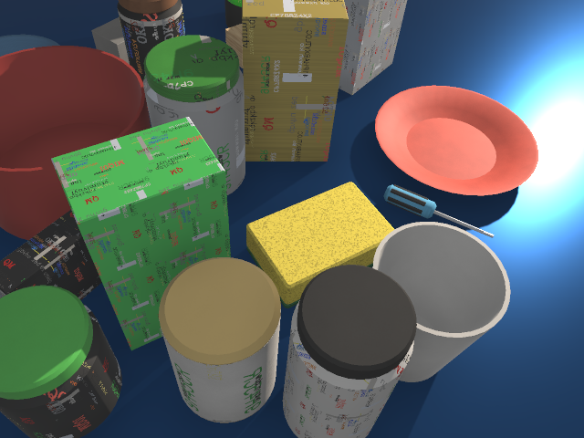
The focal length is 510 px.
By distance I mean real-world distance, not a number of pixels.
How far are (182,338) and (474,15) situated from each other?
0.685 m

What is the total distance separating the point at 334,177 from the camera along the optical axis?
53.7 cm

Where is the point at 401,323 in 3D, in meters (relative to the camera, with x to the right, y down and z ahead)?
(0.059, 0.056, 0.274)

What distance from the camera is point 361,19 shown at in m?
0.552

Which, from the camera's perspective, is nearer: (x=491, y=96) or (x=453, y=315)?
(x=453, y=315)

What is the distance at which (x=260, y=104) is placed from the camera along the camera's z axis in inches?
19.15

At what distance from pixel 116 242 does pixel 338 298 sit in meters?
0.136

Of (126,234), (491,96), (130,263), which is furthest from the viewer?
(491,96)

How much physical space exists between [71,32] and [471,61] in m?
0.532

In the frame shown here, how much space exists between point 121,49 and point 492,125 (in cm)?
43.7

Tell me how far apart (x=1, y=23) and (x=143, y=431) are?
59.0 centimetres

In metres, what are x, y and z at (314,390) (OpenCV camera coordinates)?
(0.013, 0.096, 0.289)

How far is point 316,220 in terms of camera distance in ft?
1.487

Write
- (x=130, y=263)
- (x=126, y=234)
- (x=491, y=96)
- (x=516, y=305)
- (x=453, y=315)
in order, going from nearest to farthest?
(x=126, y=234) → (x=130, y=263) → (x=453, y=315) → (x=516, y=305) → (x=491, y=96)

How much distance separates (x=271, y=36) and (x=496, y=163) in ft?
0.938

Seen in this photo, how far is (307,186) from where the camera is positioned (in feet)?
1.729

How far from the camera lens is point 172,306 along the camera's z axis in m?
0.309

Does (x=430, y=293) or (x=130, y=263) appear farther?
(x=430, y=293)

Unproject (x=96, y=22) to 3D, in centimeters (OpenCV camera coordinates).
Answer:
(-26.5, -26.7, 69.7)

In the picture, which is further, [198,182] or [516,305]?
[516,305]

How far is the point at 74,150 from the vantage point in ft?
1.758

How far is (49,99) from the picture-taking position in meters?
0.532

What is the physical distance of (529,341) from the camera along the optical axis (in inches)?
16.90
